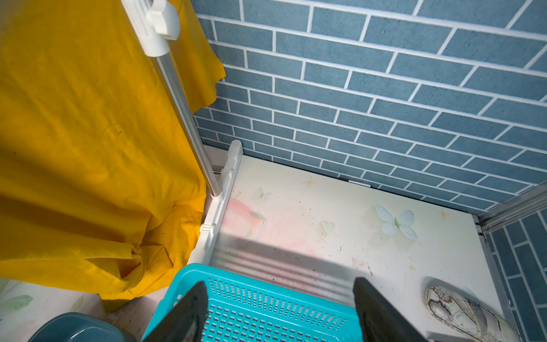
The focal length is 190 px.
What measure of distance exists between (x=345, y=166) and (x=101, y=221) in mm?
537

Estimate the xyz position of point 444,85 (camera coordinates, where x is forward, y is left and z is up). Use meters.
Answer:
(0.340, -0.298, 0.153)

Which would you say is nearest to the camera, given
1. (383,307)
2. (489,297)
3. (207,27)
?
(383,307)

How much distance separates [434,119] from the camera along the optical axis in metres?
0.387

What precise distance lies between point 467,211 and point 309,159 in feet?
1.537

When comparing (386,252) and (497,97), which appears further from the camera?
(386,252)

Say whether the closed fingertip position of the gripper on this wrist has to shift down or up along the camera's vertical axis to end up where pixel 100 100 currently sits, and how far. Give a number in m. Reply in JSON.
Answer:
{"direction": "up", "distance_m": 0.131}

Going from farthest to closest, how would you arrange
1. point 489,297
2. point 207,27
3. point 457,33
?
point 489,297
point 207,27
point 457,33

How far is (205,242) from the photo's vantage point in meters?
0.419

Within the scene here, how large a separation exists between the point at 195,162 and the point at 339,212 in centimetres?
38.1

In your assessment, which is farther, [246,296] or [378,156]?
[378,156]

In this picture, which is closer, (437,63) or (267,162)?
(437,63)

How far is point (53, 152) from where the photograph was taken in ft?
0.648

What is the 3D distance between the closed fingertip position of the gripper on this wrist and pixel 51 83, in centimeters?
26.1

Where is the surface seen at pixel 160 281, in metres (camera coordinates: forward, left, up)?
(0.403, 0.243, -0.204)

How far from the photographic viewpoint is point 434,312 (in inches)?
15.39

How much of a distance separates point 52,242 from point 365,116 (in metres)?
0.519

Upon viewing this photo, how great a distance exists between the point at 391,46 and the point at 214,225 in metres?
0.474

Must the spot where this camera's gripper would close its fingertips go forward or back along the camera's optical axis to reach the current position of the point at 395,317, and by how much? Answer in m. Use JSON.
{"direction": "back", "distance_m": 0.027}

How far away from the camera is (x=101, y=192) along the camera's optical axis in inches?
10.37

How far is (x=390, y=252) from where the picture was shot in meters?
0.473

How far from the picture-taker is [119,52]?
0.215m

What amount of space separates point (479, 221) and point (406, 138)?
351 mm

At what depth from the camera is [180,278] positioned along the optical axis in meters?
0.323

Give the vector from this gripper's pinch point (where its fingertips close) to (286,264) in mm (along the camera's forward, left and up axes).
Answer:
(350, -23, -136)

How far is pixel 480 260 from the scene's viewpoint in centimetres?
47.8

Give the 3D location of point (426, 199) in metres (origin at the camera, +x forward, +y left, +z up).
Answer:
(0.561, -0.438, -0.060)
